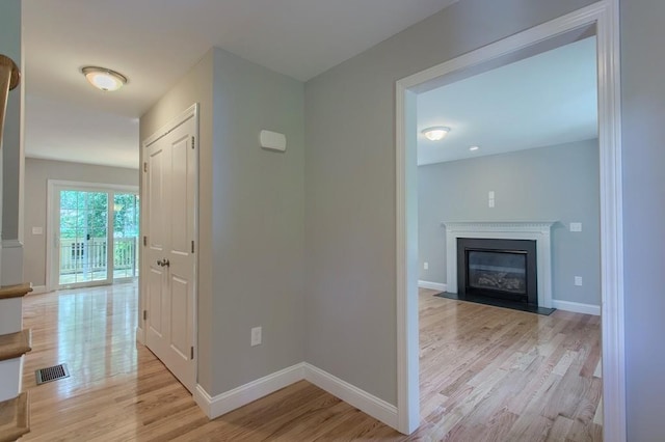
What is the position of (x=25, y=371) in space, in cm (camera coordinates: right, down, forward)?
(-250, 123, 254)

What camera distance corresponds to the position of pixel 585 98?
2.83 m

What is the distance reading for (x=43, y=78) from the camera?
8.00 feet

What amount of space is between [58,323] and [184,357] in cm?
277

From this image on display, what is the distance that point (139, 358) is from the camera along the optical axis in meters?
2.80

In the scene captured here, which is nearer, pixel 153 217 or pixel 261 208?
pixel 261 208

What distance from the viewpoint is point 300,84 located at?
99.1 inches

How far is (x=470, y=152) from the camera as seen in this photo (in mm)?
4918

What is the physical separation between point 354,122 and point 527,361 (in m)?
2.56

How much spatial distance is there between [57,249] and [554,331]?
8032 mm

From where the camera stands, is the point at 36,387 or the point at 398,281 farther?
the point at 36,387

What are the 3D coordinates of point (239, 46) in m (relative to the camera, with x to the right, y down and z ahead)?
(-0.60, -1.13, 2.02)

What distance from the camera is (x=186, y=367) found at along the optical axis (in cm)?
227

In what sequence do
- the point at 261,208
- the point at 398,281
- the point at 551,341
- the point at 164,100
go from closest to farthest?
1. the point at 398,281
2. the point at 261,208
3. the point at 164,100
4. the point at 551,341

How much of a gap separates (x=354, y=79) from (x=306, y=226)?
115 cm

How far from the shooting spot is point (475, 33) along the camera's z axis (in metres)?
1.57

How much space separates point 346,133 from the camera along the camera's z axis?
2.20 m

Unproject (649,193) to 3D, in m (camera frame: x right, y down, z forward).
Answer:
(1.14, -0.10, 1.12)

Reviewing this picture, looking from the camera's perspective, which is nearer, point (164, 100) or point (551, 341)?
point (164, 100)

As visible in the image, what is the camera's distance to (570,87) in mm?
2607

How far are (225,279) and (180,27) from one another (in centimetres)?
155

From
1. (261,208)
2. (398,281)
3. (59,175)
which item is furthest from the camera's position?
(59,175)

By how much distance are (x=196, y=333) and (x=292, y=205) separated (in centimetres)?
113
